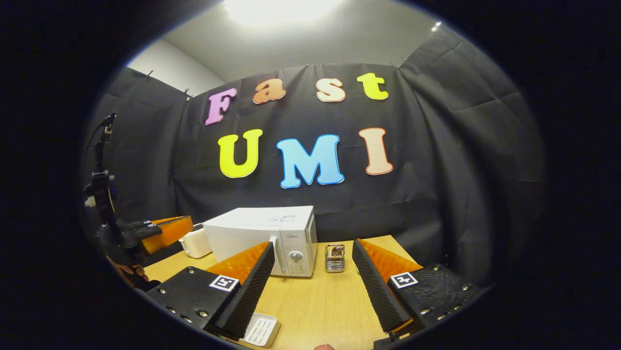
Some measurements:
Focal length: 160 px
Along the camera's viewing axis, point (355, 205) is 0.791 meters out.
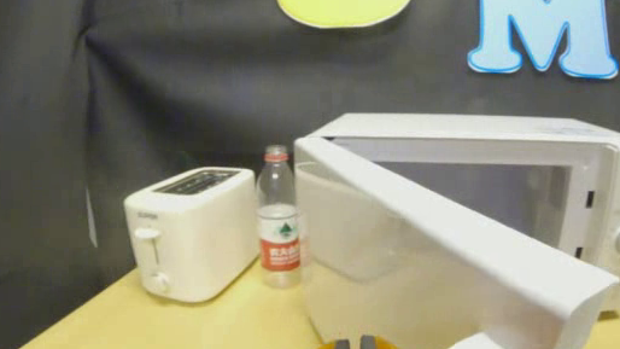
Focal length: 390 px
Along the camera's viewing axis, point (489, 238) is 0.137 meters out.
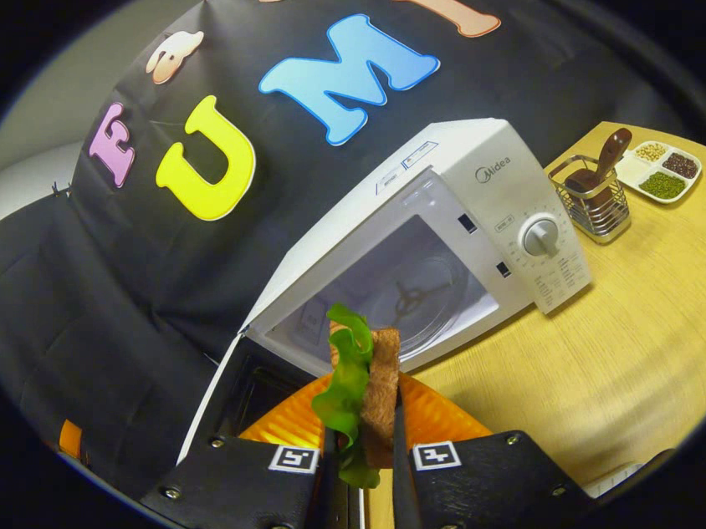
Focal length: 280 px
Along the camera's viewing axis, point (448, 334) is 0.319 meters out.
